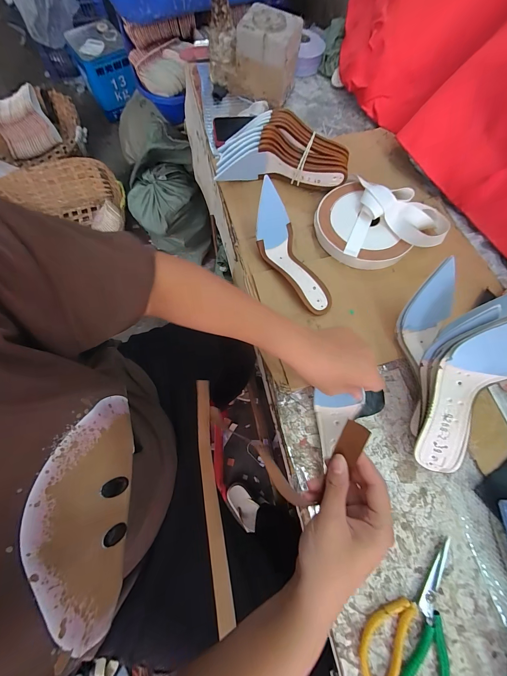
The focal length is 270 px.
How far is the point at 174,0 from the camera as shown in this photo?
2.327ft

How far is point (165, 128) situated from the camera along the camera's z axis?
92.6 cm

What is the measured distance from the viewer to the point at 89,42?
1416mm

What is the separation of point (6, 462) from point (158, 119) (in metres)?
1.122

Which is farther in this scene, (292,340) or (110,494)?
(292,340)

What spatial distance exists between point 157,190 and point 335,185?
77.5 centimetres

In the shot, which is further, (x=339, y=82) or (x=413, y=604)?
(x=339, y=82)

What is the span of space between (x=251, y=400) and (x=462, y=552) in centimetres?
69.3

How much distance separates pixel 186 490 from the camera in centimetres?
50.7

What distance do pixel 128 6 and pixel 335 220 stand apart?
866 millimetres

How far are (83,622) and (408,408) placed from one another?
450 mm

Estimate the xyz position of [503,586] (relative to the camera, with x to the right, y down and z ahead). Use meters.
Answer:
(0.340, 0.338, 0.362)

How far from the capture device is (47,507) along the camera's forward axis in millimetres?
205

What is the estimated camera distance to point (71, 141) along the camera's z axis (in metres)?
1.537

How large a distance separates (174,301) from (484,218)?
0.592 metres

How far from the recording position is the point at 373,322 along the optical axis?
0.449 meters

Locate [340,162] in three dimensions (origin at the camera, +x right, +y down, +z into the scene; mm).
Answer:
(165, -333, 505)

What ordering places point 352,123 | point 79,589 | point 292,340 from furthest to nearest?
point 352,123, point 292,340, point 79,589

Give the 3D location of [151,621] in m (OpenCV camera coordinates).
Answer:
(-0.144, 0.401, 0.377)

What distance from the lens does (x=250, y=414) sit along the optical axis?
1114 millimetres

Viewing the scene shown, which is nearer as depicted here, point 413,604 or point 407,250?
point 413,604

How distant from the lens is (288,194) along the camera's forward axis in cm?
53.8

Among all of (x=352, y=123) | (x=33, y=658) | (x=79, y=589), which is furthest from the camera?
(x=352, y=123)
